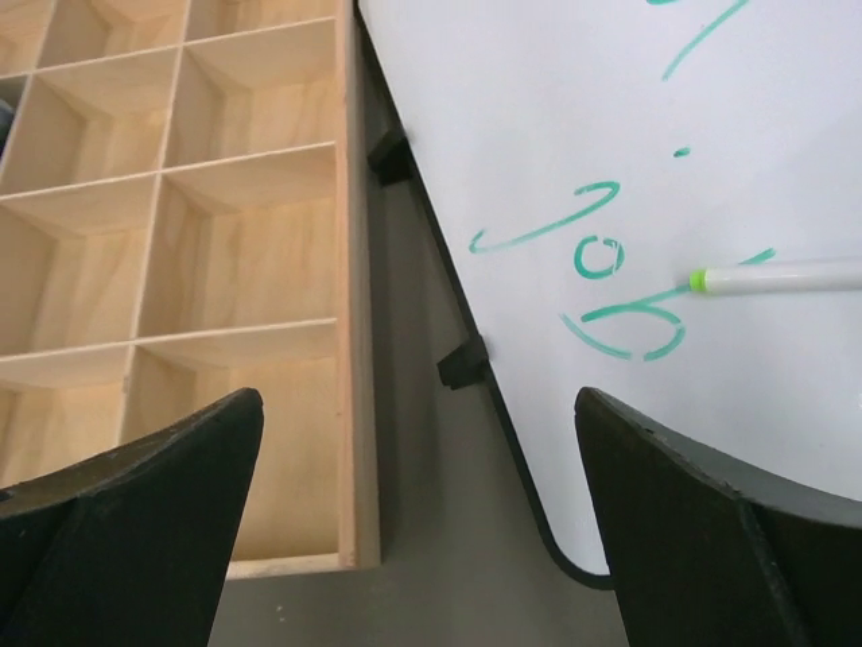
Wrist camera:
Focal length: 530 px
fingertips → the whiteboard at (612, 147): 15 cm
